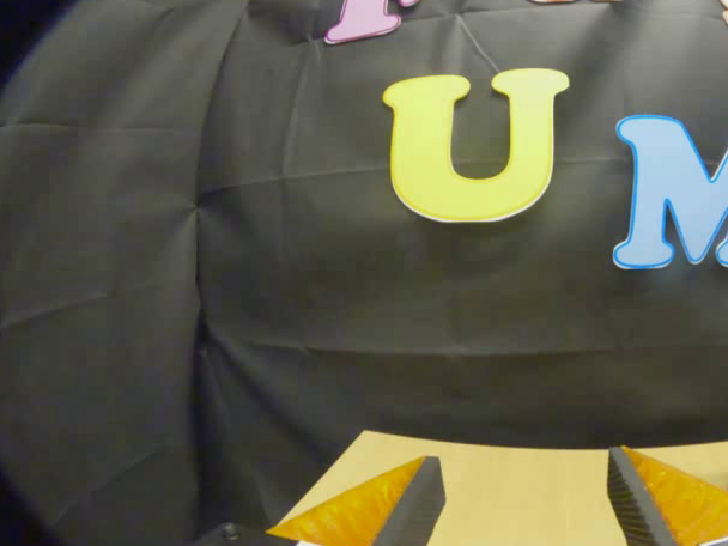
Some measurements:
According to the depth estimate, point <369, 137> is 606 mm from the camera.
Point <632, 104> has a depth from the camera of 422 mm.
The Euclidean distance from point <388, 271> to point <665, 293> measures 442 mm.
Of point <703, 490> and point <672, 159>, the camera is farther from point <672, 159>.
